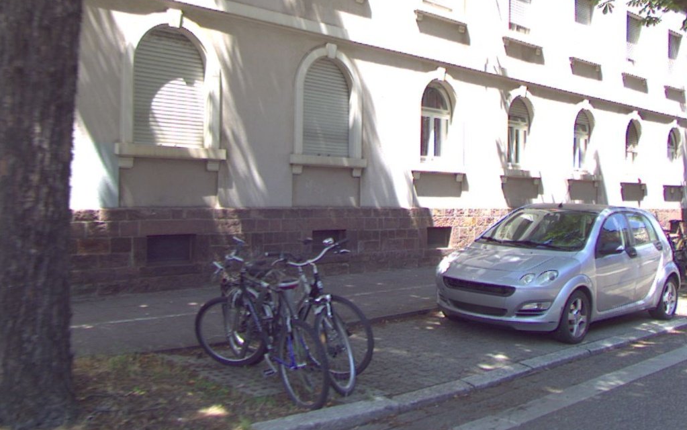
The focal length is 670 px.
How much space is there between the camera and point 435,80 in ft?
44.7

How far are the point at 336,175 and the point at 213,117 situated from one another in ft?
8.80

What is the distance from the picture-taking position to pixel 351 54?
11.7 m

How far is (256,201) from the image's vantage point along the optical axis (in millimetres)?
10384

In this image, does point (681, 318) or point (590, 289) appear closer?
point (590, 289)

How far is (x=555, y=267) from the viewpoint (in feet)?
23.8

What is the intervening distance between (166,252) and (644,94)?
1625 centimetres

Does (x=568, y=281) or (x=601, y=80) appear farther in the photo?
(x=601, y=80)

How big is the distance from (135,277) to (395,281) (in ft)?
14.0

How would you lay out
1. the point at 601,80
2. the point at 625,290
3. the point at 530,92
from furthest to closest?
the point at 601,80, the point at 530,92, the point at 625,290

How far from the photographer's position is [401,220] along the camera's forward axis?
1270 cm

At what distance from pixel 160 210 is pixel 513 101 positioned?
9.52 m

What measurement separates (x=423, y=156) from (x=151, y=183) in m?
6.10

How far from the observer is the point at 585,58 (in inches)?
696

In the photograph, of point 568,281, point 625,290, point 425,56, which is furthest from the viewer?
point 425,56

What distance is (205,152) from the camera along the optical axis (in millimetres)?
9591

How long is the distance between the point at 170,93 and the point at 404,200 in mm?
5217

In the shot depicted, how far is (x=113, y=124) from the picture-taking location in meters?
8.67

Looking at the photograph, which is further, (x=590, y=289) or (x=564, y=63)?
(x=564, y=63)

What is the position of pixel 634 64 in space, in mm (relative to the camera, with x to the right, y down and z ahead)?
(8521, -4264, 20242)

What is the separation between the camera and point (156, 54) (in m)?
9.21

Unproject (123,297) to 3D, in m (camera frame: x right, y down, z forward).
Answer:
(-2.85, 1.03, 8.46)

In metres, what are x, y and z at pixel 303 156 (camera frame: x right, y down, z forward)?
(-0.66, -0.93, 10.90)
